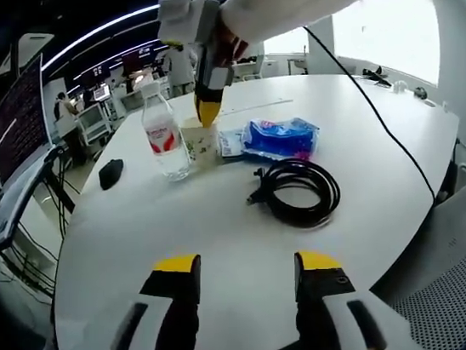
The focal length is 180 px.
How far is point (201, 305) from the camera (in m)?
0.144
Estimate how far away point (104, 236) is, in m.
0.215
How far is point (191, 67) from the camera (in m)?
2.306
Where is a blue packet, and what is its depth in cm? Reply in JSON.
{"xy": [275, 140], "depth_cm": 32.2}
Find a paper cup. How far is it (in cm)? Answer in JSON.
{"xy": [201, 139], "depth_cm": 28.5}
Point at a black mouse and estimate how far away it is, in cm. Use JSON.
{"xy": [110, 172], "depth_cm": 32.5}
